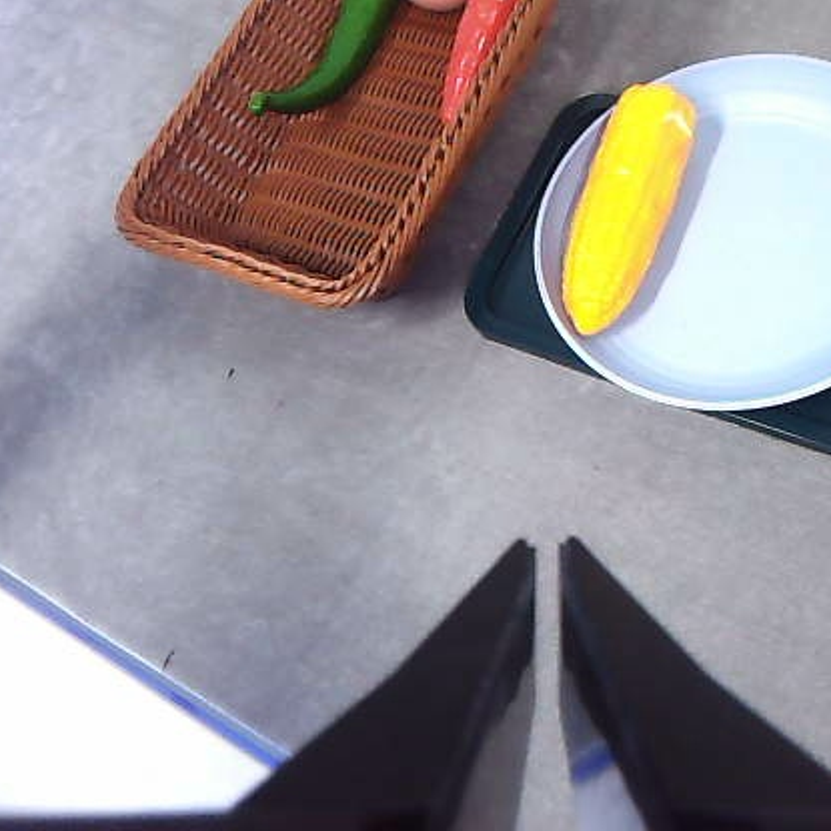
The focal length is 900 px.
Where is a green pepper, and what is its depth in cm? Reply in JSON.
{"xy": [343, 35], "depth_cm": 56.1}
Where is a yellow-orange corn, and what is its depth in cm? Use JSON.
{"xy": [627, 203], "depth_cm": 43.6}
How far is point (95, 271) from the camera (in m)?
0.594
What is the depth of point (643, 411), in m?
0.439
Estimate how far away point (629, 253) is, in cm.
43.5
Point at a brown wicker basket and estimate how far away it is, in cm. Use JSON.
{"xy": [317, 151], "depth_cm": 56.3}
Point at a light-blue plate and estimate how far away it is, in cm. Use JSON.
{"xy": [807, 253], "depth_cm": 44.1}
